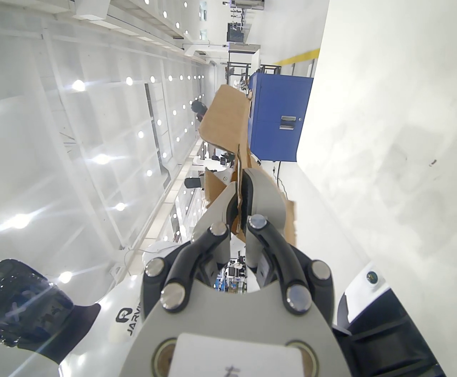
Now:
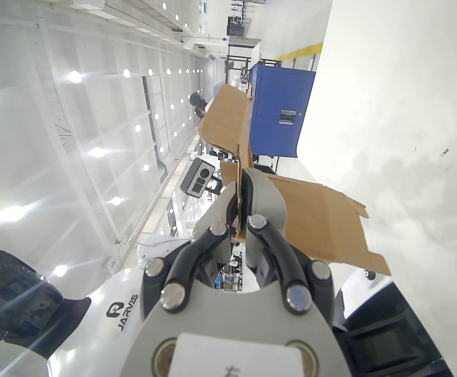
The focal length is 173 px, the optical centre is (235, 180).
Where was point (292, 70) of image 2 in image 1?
[291, 77]
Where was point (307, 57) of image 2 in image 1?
[306, 62]
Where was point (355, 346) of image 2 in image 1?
[359, 350]
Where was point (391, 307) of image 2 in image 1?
[394, 311]
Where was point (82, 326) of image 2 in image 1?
[92, 332]
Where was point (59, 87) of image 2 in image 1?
[63, 96]
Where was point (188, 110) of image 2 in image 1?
[190, 116]
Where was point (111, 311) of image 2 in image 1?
[120, 316]
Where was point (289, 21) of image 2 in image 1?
[287, 26]
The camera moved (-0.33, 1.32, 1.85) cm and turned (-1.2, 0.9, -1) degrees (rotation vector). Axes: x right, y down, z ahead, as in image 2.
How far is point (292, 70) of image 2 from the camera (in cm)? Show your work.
Same point in image 1: (291, 77)
Lens distortion: small
Corrected for the turn = (291, 77) rotated by (1.2, -0.9, 1) degrees = (291, 74)
Shift in y = 74 - 70 = 4 px, too small to triangulate
Estimated depth ≈ 110.6 cm
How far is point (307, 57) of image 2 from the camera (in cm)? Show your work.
Same point in image 1: (306, 62)
Lens distortion: small
Corrected for the turn = (306, 62) rotated by (1.2, -0.9, 1) degrees = (306, 59)
Shift in y = 59 - 57 = 2 px, too small to triangulate
Estimated depth ≈ 214.1 cm
